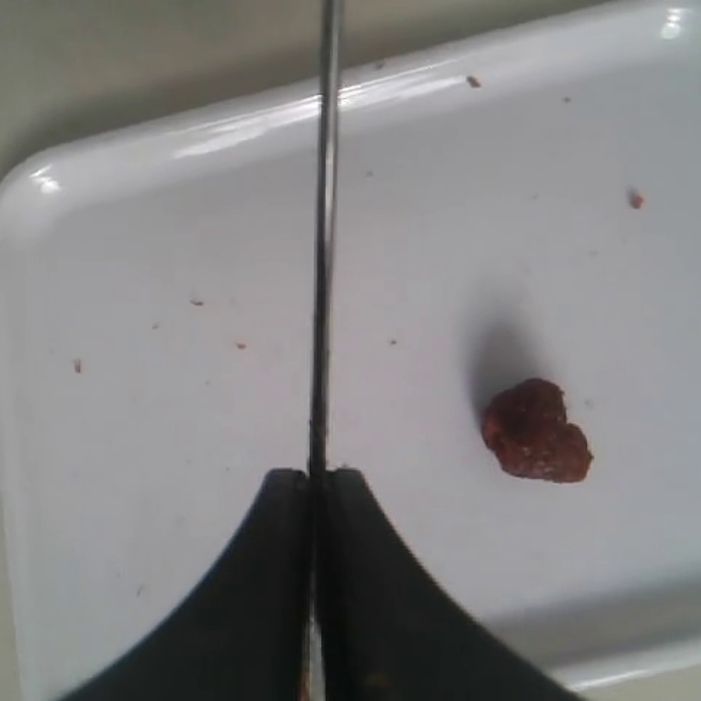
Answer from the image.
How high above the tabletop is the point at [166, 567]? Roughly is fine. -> about 0 cm
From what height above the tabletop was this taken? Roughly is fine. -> about 23 cm
